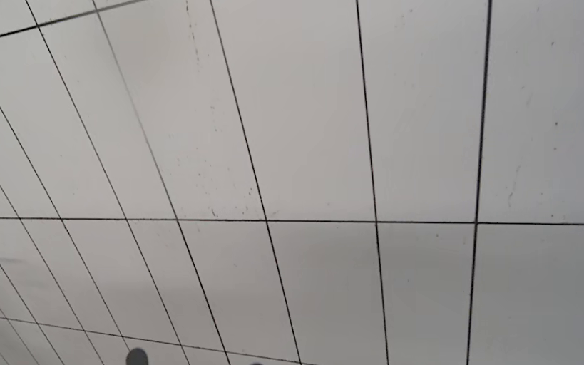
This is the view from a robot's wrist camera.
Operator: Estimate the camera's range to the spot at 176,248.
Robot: 40.8 centimetres
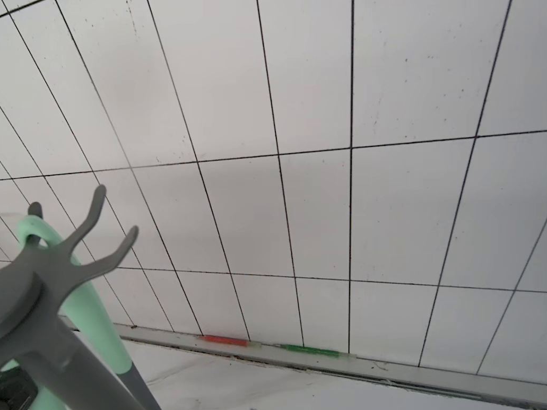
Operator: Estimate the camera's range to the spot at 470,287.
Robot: 41.0 centimetres
